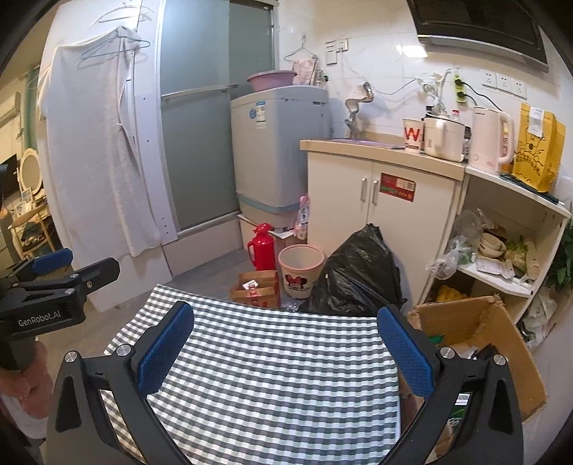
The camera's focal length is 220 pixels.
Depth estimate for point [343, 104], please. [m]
Approx. 1.161 m.
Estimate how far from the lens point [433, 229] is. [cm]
Approx. 67.7 cm.
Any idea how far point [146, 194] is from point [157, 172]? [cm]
Approx. 13.8 cm.
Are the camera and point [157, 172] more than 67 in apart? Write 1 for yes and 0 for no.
0
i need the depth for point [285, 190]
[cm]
Approx. 114.3 cm.
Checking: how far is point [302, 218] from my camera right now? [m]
Approx. 1.180 m.
